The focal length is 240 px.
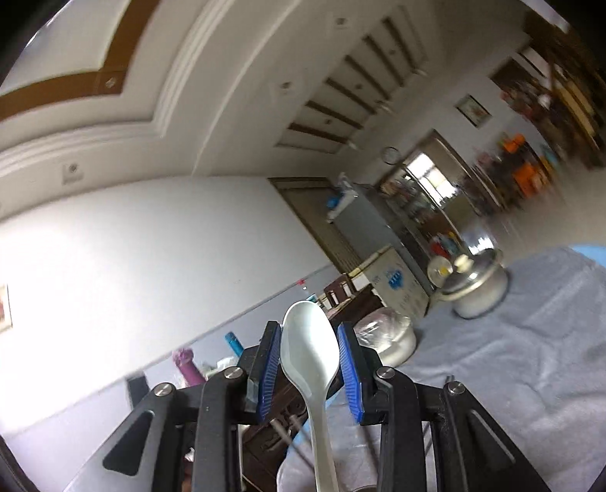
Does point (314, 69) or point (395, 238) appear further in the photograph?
point (395, 238)

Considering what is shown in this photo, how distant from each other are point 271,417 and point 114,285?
1462 mm

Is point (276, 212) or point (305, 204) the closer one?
point (276, 212)

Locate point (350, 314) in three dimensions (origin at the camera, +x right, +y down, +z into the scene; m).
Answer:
(0.199, 0.285, 0.945)

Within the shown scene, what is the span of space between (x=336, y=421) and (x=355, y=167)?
5044 millimetres

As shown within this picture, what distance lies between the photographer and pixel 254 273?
210.9cm

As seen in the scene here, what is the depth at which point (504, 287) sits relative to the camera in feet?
1.396

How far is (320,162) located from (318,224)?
1430 mm

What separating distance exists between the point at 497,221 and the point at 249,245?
12.844ft

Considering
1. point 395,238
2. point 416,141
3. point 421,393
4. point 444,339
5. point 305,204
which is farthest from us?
point 416,141

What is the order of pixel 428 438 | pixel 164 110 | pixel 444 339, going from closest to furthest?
pixel 428 438
pixel 444 339
pixel 164 110

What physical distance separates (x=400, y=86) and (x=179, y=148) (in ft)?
11.906

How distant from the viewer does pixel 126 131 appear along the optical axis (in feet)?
4.774

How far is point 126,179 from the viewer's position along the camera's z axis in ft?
5.869

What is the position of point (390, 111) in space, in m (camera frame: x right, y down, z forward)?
(1.210, -1.929, 2.798)

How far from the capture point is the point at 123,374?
969 mm

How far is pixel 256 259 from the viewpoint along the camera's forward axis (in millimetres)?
2226

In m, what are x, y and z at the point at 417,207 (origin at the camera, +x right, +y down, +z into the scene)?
(2.331, -0.824, 4.444)

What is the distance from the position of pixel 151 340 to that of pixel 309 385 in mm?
1595

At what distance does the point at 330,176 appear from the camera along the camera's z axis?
4.618 m

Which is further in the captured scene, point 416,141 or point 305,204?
point 416,141

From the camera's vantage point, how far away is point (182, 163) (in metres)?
2.183

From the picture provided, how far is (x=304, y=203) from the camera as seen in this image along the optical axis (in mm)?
3426
